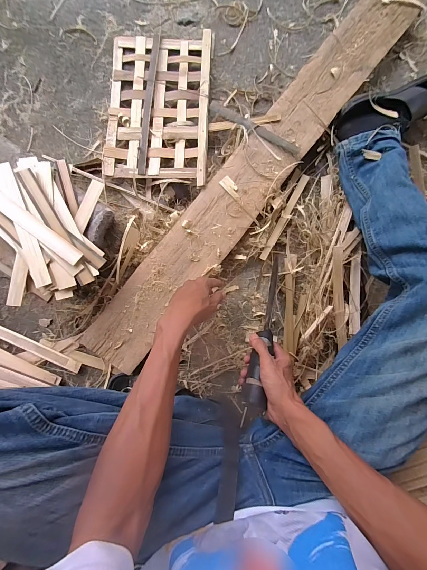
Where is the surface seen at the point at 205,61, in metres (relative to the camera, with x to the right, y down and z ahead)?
(-0.018, -0.512, 0.610)

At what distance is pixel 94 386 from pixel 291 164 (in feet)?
2.13

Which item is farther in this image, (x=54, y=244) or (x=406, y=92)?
(x=406, y=92)

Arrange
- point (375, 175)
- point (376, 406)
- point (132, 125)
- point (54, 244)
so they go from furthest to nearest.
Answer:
point (132, 125) > point (375, 175) > point (54, 244) > point (376, 406)

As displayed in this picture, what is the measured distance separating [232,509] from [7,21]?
1.05 m

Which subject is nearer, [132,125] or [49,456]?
[49,456]

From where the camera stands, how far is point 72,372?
57.0 cm

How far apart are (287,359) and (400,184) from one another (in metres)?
0.40

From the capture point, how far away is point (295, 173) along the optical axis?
602 millimetres

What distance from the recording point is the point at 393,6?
59.4 centimetres

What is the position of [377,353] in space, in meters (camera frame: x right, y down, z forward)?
(0.246, 0.103, 0.398)

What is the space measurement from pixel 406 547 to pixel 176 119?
772 mm

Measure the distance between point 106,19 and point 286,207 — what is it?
61.0 centimetres

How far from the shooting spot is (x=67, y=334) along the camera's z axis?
0.59m

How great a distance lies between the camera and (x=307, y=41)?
2.118ft

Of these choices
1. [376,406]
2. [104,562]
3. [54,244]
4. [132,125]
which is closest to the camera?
[104,562]

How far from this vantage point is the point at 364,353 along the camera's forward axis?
1.349 feet

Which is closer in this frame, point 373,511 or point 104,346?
point 373,511

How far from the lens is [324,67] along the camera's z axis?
58.0 centimetres

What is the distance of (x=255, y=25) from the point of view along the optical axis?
63.8 cm

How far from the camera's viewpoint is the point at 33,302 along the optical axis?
0.59m

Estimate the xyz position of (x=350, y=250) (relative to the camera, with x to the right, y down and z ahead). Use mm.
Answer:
(286, -71, 553)

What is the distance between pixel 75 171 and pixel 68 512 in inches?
23.47
